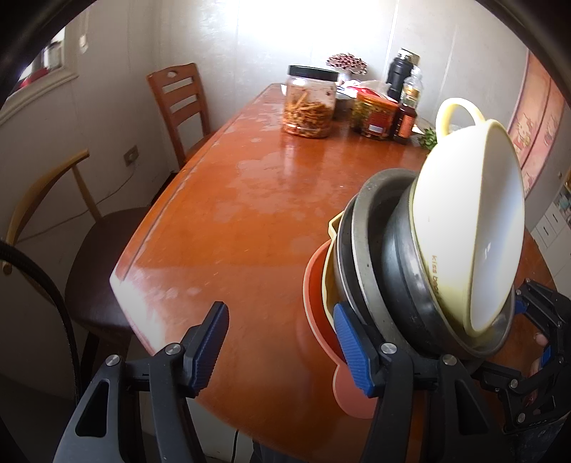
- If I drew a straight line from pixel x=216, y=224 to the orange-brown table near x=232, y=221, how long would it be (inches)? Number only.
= 0.6
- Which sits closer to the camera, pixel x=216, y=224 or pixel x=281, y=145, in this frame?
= pixel x=216, y=224
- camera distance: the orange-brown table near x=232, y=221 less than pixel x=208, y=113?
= yes
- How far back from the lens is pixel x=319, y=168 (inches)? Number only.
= 11.7
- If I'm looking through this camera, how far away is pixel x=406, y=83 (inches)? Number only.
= 18.8
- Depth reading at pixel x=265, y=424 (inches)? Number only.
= 4.1
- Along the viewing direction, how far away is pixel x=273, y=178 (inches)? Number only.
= 10.6
